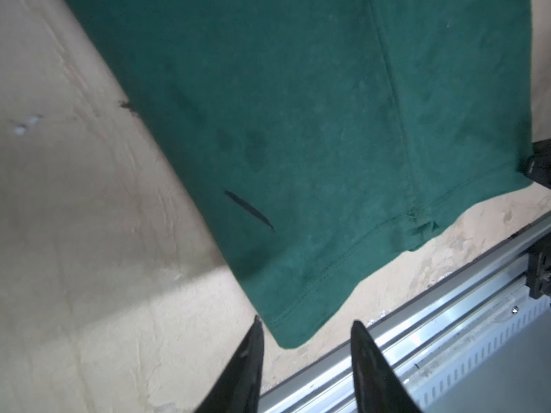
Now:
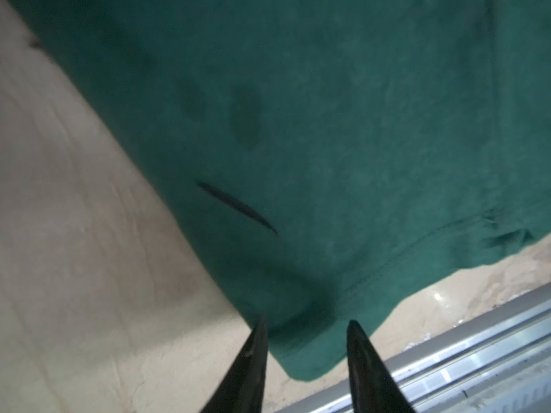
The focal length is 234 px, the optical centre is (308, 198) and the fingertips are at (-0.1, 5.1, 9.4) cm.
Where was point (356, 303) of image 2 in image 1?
[329, 281]
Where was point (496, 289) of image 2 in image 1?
[427, 272]
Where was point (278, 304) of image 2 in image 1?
[274, 282]
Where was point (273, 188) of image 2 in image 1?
[271, 196]
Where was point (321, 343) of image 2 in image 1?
[305, 312]
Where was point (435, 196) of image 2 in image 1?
[376, 201]
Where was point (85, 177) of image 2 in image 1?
[141, 191]
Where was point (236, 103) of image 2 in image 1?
[250, 142]
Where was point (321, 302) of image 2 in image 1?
[304, 281]
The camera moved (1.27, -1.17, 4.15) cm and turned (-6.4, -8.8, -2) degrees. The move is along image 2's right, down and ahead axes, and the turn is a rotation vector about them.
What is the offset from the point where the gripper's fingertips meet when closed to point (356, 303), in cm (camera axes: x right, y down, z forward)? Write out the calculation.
Same point in image 1: (329, 281)
Lens distortion: small
Corrected for the turn = (329, 281) rotated by (6.4, 8.8, 2) degrees = (362, 255)
Shift in y = 255 - 303 = -48 px
Pixels from centre = 255 - 198 = 57 px
Depth = (focal length × move down - pixels from centre × move ahead) / shift = (234 × (-1.17) - 57 × 4.15) / (-48) = (-273.78 - 236.55) / (-48) = -510.33 / (-48) = 10.6 cm
Right of the camera ≈ 2.2 cm
Down from the camera ≈ 4.5 cm
Offset = (right, down, depth) - fingertips = (2.2, 4.5, 10.6) - (-0.1, 5.1, 9.4) = (2.3, -0.6, 1.2) cm
Is that point where the fingertips would close? maybe
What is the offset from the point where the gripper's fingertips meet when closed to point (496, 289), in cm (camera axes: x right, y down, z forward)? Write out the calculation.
Same point in image 1: (427, 272)
Lens distortion: small
Corrected for the turn = (427, 272) rotated by (6.4, 8.8, 2) degrees = (469, 255)
Shift in y = 255 - 289 = -34 px
Pixels from centre = 255 - 198 = 57 px
Depth = (focal length × move down - pixels from centre × move ahead) / shift = (234 × (-1.17) - 57 × 4.15) / (-34) = (-273.78 - 236.55) / (-34) = -510.33 / (-34) = 15.0 cm
Right of the camera ≈ 12.1 cm
Down from the camera ≈ 5.5 cm
Offset = (right, down, depth) - fingertips = (12.1, 5.5, 15.0) - (-0.1, 5.1, 9.4) = (12.2, 0.4, 5.6) cm
Is that point where the fingertips would close? no
